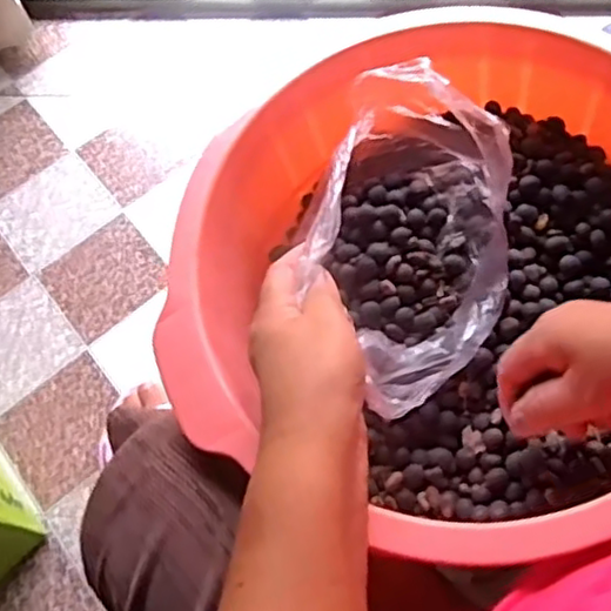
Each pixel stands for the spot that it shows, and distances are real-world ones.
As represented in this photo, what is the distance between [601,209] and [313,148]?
217 millimetres

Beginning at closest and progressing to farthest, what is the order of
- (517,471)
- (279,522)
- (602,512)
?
(279,522) → (602,512) → (517,471)

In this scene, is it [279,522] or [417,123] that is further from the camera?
[417,123]

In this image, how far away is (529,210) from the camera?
20.64 inches

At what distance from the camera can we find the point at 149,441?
1.551 ft

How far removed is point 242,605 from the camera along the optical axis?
326 mm

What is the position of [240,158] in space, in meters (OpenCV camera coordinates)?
(-0.041, -0.100, 0.505)

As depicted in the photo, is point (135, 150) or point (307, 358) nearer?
point (307, 358)

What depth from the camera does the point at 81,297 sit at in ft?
3.320

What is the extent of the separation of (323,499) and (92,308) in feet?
2.366

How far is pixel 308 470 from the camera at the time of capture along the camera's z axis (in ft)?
1.143

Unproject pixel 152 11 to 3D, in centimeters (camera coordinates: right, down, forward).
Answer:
(-23.6, -46.6, 119.3)

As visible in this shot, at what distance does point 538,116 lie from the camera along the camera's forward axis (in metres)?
0.554

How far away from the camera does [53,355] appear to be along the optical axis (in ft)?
3.243

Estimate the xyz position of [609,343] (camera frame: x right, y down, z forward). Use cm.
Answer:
(15.5, 1.9, 37.1)

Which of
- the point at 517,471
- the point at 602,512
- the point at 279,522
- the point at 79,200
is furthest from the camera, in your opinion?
the point at 79,200

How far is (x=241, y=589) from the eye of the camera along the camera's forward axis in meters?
0.329

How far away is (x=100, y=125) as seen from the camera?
1.125 meters

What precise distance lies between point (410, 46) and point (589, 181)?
0.539 ft

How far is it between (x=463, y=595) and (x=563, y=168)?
294mm

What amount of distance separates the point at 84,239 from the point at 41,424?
0.248 metres

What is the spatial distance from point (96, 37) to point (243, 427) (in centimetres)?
95.4

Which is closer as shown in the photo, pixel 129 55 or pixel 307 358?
pixel 307 358
